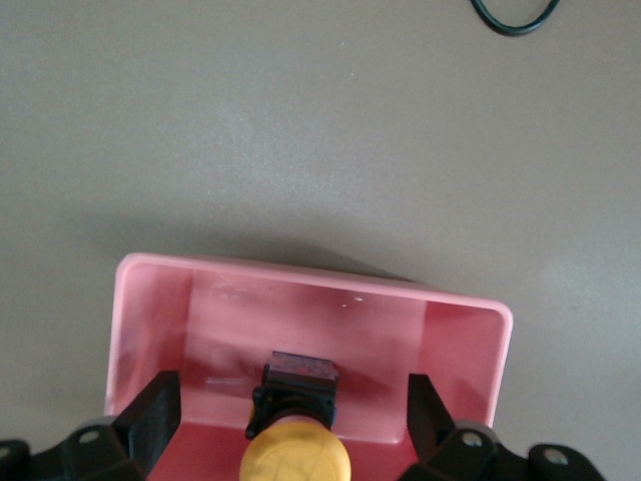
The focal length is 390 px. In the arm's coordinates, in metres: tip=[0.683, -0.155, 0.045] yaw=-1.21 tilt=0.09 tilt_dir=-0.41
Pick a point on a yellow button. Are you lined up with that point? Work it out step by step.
Yellow button: at (294, 455)
Spot straight below the gripper: (297, 383)
Gap right in the image ≈ -0.001 m
Gap up in the image ≈ -0.010 m
Image right, in the arm's axes = (cos(yaw), sin(yaw)) = (cos(-1.21), sin(-1.21)) = (0.353, -0.936)
Image up, in the arm's axes = (-sin(yaw), cos(yaw)) = (0.936, 0.353)
Move = gap right * image right + gap up * image up = -0.001 * (0.353, -0.936) + (-0.010) * (0.936, 0.353) = (-0.010, -0.003) m
New position = tip + move = (0.683, -0.155) + (-0.010, -0.003) = (0.673, -0.158) m
Length of the move = sqrt((-0.010)^2 + (-0.003)^2) = 0.010 m
Lined up (within 0.02 m)? 0.010 < 0.02, so yes
